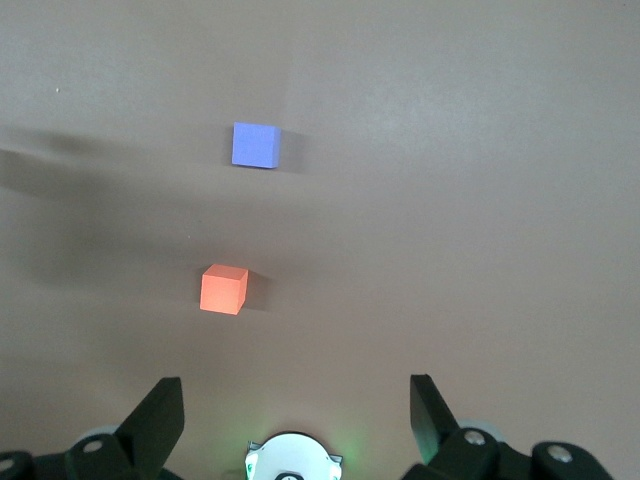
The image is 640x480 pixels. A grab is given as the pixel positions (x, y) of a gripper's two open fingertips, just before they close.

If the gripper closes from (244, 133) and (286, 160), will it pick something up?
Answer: No

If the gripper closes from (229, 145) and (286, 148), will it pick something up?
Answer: Yes

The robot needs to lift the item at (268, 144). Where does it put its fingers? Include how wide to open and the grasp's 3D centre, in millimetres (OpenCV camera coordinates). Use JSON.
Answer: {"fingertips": [[231, 142], [284, 149]], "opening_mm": 81, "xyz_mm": [-98, -146, 588]}

